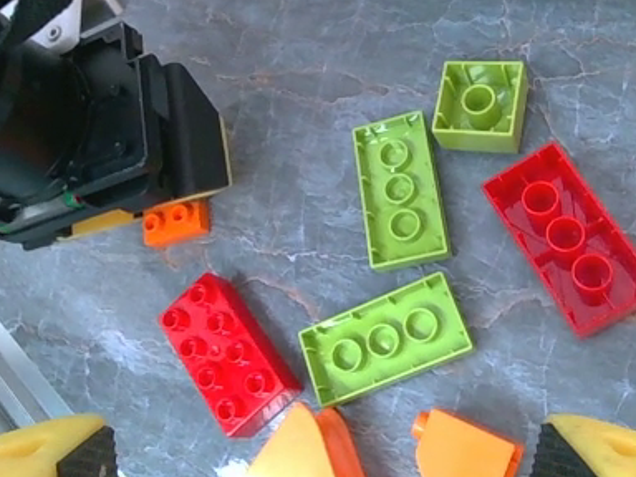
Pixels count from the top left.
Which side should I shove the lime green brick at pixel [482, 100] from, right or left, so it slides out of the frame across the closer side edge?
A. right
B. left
B
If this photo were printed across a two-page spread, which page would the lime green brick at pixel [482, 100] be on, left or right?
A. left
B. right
B
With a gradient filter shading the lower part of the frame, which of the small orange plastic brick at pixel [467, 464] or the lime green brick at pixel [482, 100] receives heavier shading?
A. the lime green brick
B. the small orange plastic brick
B
